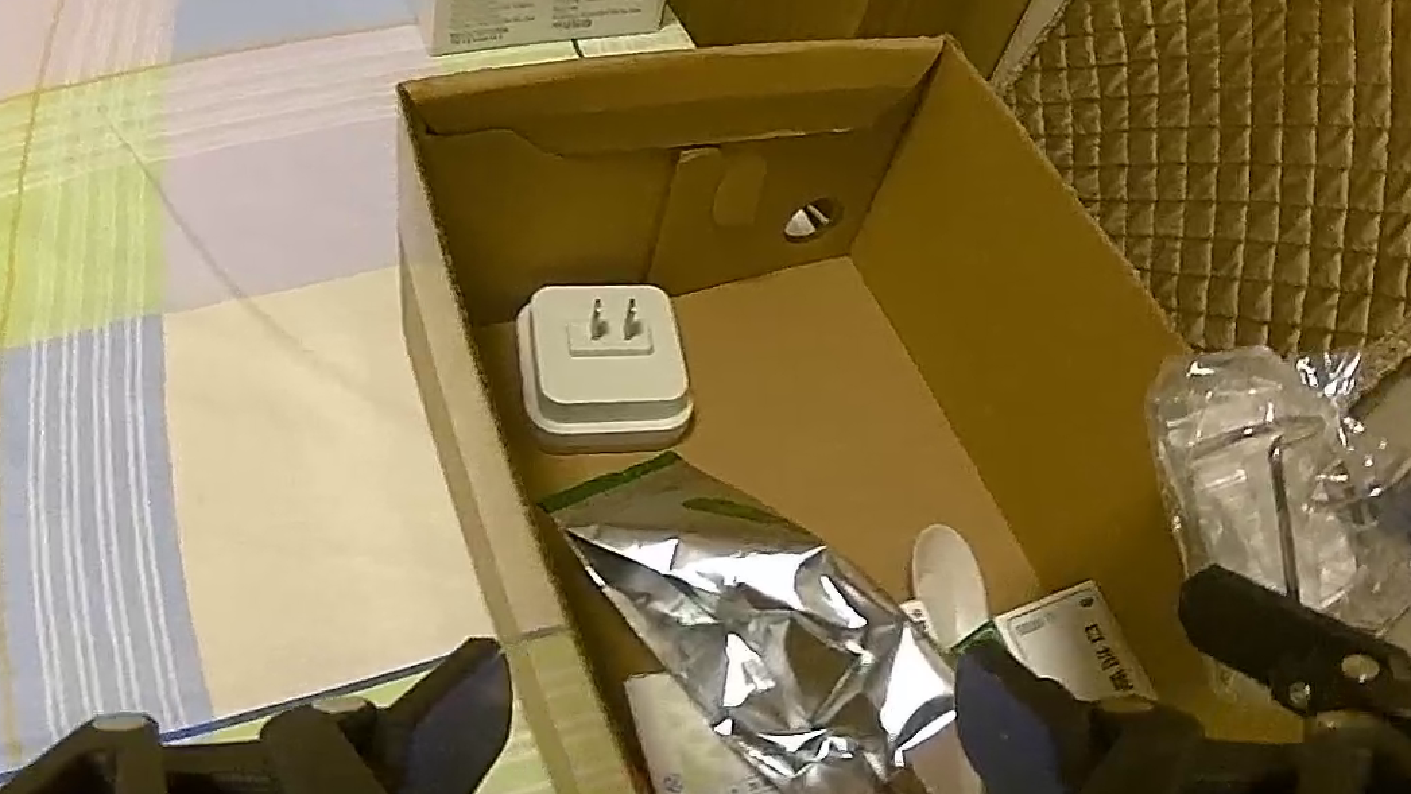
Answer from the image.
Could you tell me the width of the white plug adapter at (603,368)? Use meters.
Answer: 0.062 meters, roughly.
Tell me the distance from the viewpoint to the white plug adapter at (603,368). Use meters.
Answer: About 0.370 meters.
